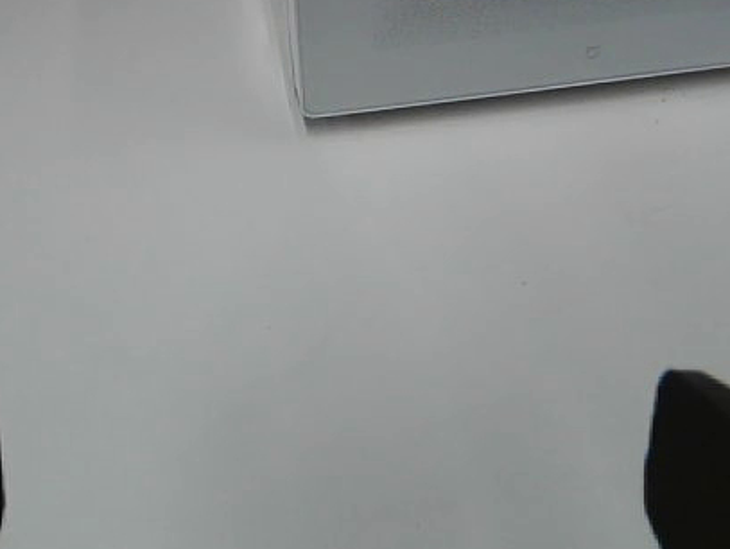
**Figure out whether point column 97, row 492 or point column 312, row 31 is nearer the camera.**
Between point column 312, row 31 and point column 97, row 492, the one closer to the camera is point column 97, row 492.

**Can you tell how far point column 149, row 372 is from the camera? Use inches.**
Seen from the camera, point column 149, row 372 lies at a depth of 16.7 inches.

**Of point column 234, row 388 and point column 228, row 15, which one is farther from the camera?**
Comparing point column 234, row 388 and point column 228, row 15, the more distant object is point column 228, row 15.

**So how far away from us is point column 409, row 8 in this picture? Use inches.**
The distance between the lens and point column 409, row 8 is 18.0 inches.

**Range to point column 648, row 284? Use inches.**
The distance from the camera to point column 648, row 284 is 17.6 inches.

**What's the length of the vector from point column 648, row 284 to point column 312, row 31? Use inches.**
The estimated distance from point column 312, row 31 to point column 648, row 284 is 8.4 inches.

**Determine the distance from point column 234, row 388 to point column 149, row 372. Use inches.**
distance from point column 234, row 388 to point column 149, row 372 is roughly 1.7 inches

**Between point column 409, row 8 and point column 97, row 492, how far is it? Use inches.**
The distance separating point column 97, row 492 and point column 409, row 8 is roughly 11.0 inches.

